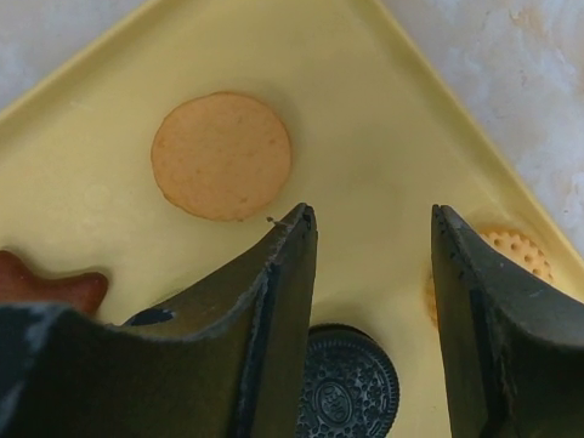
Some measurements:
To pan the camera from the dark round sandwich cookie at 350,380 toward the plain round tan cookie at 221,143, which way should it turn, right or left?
left
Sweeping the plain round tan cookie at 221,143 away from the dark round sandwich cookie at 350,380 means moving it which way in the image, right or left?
left
